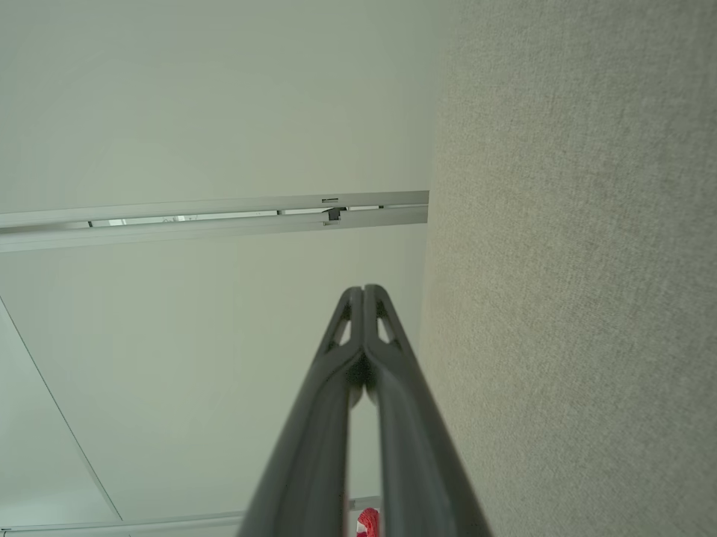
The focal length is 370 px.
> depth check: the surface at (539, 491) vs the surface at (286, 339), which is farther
The surface at (286, 339)
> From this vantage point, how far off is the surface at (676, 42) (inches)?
5.4 inches
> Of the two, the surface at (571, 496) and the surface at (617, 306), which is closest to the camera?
The surface at (617, 306)
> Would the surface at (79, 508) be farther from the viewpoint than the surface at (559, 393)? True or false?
True
